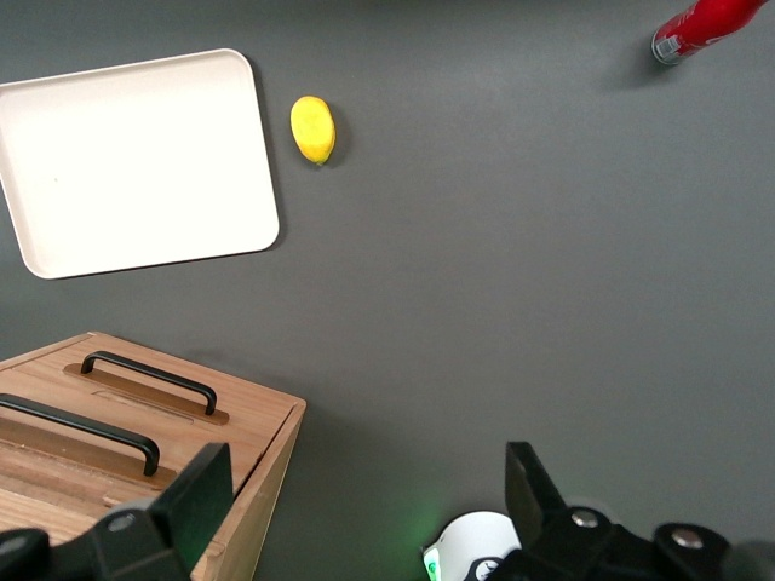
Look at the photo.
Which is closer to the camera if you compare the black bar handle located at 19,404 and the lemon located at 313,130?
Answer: black bar handle
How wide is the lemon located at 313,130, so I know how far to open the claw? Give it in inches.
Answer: 2.1
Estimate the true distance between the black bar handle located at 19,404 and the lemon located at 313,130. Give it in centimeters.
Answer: 43.0
